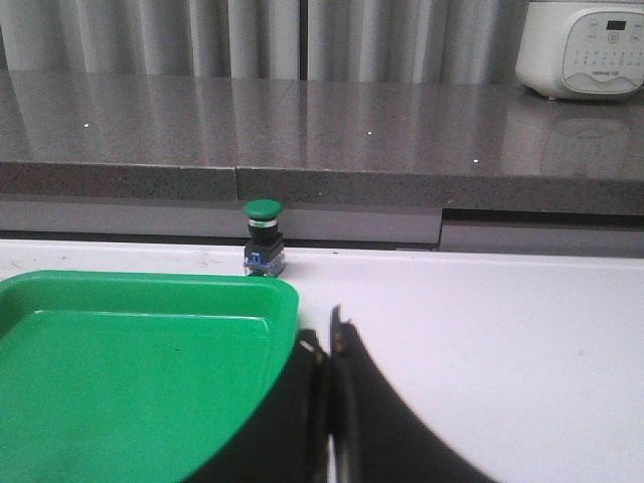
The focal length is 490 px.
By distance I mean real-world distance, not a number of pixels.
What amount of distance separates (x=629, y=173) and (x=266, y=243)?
0.383 metres

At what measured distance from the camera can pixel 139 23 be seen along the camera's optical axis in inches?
41.94

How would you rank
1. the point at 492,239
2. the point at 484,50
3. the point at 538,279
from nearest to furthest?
the point at 538,279 → the point at 492,239 → the point at 484,50

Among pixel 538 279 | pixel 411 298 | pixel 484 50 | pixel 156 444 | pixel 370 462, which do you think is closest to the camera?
pixel 370 462

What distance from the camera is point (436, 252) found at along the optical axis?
557mm

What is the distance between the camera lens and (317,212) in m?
0.547

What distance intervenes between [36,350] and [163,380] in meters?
0.111

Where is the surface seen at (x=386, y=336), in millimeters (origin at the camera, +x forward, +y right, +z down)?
(417, 57, 90)

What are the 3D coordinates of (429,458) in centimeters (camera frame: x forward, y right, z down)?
(6.5, 1.4, 3.0)

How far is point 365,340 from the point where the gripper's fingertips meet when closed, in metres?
0.303

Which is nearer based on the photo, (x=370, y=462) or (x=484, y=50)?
(x=370, y=462)

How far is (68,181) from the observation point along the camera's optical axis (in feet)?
1.743

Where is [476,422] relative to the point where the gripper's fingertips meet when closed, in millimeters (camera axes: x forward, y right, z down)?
(217, 102, 97)

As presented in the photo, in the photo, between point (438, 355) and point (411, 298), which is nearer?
point (438, 355)

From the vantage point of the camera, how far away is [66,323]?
1.386 ft

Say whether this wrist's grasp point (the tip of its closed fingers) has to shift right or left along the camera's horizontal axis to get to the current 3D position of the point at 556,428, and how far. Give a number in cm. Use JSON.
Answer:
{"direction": "right", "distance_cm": 15.4}

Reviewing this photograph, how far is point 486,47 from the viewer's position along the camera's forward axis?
1.058 meters

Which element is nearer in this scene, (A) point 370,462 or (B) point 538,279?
(A) point 370,462

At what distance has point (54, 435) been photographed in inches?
12.38

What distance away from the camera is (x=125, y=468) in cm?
29.4

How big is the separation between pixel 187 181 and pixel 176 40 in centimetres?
69.9

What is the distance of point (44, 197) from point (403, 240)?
400mm

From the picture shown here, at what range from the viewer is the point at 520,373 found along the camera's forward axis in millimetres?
377

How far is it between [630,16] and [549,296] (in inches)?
23.05

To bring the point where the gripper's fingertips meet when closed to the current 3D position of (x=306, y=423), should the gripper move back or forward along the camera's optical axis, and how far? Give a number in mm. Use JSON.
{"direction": "back", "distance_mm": 42}

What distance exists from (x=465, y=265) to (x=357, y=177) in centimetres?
15.0

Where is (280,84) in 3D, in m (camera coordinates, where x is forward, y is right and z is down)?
(1.032, -0.080, -0.303)
